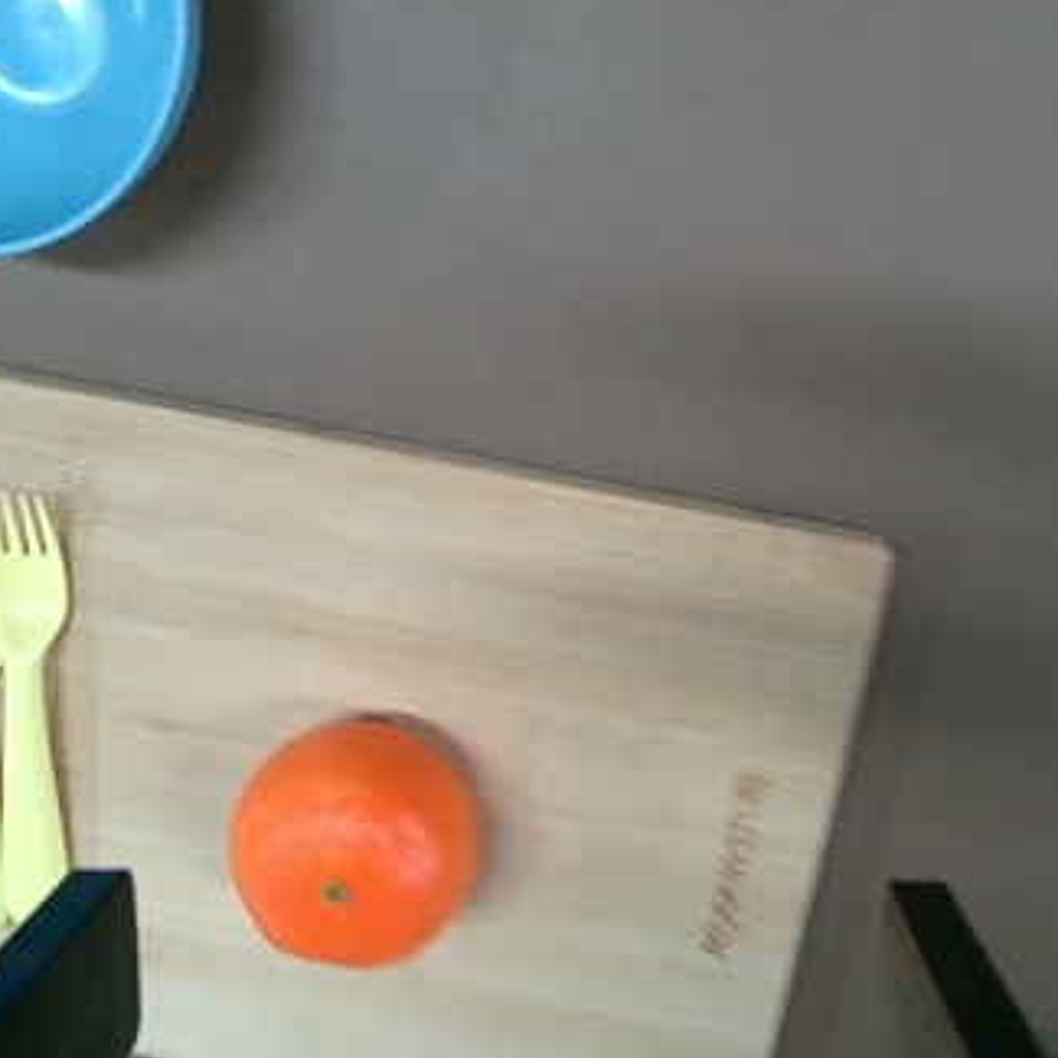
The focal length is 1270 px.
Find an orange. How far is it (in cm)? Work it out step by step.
Pixel: (354, 840)
Edges: (300, 735), (410, 954)
Span in pixels = sqrt((410 - 300)^2 + (954 - 735)^2) = 245 px
Actual span ≈ 7.4 cm
Depth = focal length * actual span / span in pixels = 1270 * 7.4 / 245 = 38.4 cm
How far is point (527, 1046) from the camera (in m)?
0.444
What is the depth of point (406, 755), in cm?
39.5
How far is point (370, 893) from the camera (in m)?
0.373
